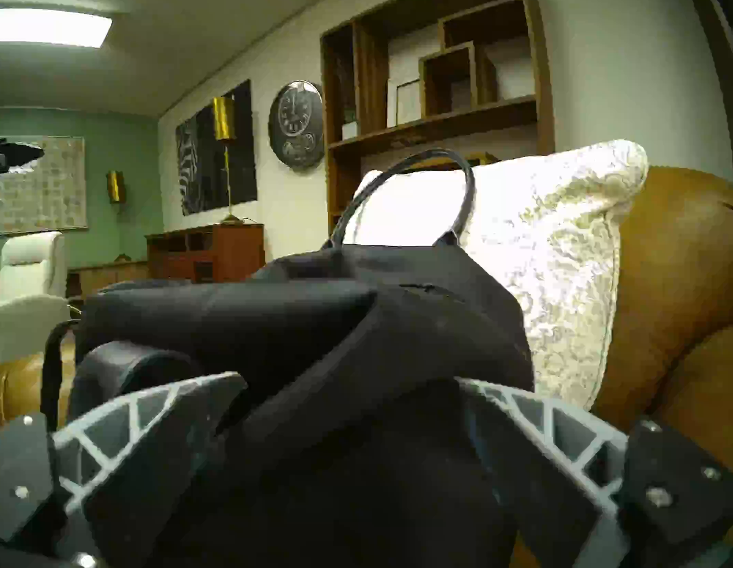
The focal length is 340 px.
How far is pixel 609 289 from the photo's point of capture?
0.330m

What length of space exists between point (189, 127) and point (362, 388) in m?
3.988

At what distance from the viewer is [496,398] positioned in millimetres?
86

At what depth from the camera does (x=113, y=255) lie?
11.391ft

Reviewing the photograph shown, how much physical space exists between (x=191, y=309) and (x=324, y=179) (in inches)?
88.24

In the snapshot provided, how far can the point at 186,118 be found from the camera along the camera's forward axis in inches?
128.82

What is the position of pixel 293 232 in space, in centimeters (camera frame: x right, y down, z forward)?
(-54.8, -39.5, 250.3)

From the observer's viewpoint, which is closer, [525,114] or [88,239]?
[525,114]

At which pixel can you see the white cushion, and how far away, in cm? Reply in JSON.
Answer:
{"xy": [561, 257], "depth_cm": 31.6}

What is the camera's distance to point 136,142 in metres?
3.539

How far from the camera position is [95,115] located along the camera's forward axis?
314.0cm

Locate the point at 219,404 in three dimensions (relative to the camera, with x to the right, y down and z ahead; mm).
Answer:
(-47, 39, 102)

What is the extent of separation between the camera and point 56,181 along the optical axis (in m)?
2.932

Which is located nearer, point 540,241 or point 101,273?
point 540,241

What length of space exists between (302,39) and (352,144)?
113.3cm

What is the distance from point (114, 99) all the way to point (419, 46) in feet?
10.948

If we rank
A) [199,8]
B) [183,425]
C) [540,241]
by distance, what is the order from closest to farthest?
[183,425] < [540,241] < [199,8]

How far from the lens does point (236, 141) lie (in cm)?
275.8
